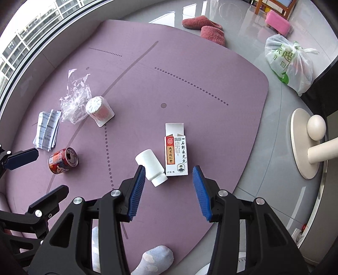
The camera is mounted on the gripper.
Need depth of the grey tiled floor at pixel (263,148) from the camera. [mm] 340
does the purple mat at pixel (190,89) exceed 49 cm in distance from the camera No
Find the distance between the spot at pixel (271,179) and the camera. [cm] 31.3
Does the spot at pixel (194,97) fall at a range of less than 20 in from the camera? Yes
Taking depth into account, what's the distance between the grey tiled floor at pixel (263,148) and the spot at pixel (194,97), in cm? 28.3
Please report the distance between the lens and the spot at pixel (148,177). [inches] 11.1
